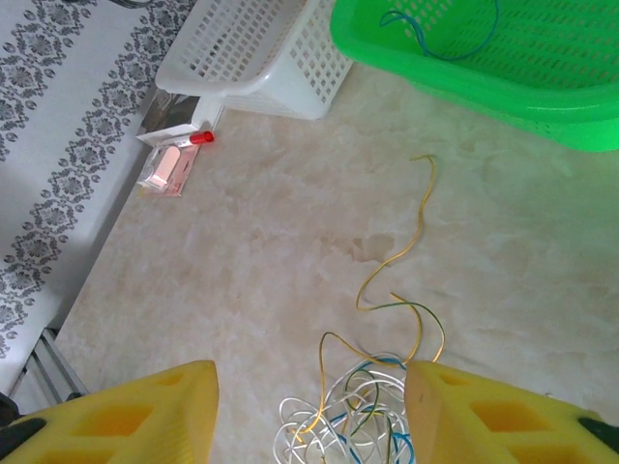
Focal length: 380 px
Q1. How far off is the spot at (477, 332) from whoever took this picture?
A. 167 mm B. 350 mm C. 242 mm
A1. C

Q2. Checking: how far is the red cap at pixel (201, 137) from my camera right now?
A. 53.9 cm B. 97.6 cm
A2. A

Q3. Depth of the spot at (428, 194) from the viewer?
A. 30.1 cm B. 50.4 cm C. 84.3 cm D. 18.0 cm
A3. A

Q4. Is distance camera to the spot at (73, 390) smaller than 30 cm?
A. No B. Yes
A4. A

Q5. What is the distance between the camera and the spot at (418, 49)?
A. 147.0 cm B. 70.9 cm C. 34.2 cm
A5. C

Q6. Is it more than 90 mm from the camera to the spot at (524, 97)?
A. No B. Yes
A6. B

